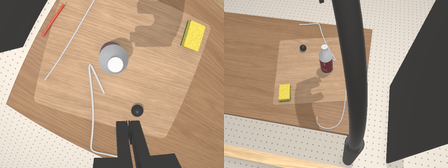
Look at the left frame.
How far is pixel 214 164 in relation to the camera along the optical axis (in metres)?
0.711

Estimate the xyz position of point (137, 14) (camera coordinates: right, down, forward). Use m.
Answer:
(0.075, -0.204, 0.517)

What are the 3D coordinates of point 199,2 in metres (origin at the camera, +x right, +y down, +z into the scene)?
(0.282, -0.262, 0.512)

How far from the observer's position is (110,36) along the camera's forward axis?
0.533 m

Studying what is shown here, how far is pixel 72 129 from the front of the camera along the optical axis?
618 mm

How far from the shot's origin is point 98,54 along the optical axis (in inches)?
21.52

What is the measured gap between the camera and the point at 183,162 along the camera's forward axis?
2.262ft

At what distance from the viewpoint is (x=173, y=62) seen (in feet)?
1.850

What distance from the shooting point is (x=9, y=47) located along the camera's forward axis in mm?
998

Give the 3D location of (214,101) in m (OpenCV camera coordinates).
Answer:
(0.383, 0.068, 0.615)

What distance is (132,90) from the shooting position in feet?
1.917

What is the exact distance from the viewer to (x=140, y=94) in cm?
58.9
